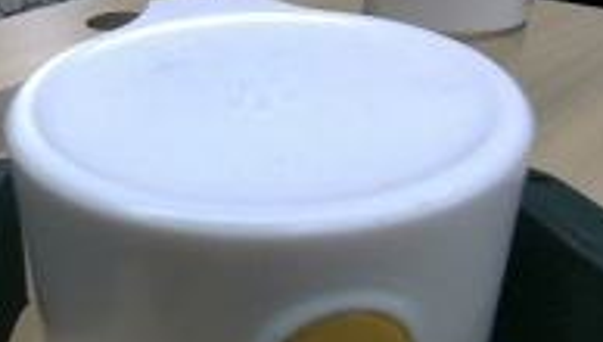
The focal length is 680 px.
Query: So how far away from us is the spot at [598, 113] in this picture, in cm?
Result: 34.7cm.
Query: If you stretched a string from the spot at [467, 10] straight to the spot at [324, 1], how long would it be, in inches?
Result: 12.3in.
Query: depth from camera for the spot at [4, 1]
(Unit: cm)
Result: 140.3cm.
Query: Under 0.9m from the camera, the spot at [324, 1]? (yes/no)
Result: Yes.
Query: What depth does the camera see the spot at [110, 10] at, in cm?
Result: 50.1cm.
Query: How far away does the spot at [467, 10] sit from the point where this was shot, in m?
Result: 0.222m.
